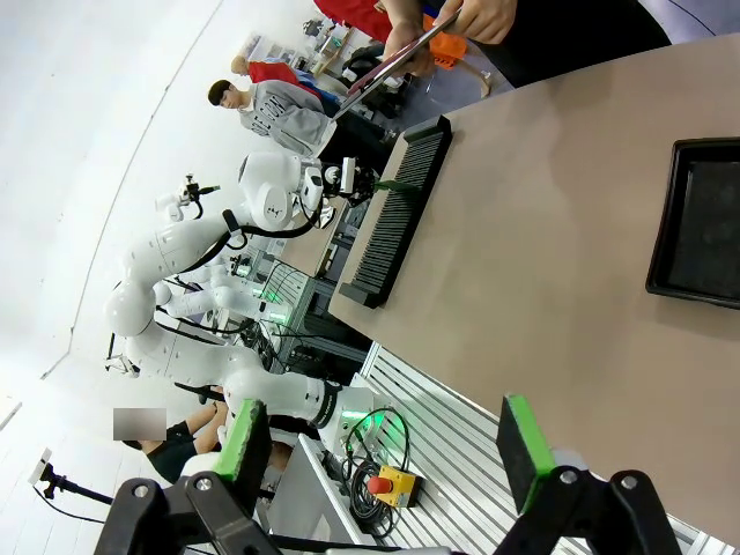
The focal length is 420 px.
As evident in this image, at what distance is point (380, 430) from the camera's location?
1008mm

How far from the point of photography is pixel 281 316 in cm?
215.0

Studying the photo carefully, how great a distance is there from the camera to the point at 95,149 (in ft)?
13.53

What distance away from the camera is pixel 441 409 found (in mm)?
863

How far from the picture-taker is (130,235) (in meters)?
4.57

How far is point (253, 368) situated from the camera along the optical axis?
937 millimetres

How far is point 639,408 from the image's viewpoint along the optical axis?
1.167 feet

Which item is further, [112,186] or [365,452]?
[112,186]

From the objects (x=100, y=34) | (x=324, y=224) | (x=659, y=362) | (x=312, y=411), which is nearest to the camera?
(x=659, y=362)

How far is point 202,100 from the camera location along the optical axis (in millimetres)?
4572

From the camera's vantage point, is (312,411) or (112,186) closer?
(312,411)

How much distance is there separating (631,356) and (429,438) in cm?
55.6

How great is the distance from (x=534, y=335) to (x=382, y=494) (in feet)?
1.61

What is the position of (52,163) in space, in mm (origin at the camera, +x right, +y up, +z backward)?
(-3918, 1508, -3890)

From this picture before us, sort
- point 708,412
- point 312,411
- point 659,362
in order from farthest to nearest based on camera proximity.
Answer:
1. point 312,411
2. point 659,362
3. point 708,412

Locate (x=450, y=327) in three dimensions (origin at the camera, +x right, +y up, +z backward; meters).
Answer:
(0.134, -0.071, -0.698)

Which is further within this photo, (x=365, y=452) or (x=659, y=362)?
(x=365, y=452)

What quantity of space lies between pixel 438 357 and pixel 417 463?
1.018 ft

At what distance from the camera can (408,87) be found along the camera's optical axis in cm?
406.9

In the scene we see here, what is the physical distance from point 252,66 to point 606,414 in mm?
3672

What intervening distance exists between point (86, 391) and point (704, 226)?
5.33 metres

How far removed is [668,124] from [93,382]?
556.6 cm

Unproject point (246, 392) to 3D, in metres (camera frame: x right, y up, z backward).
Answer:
(-0.286, -0.244, -0.908)
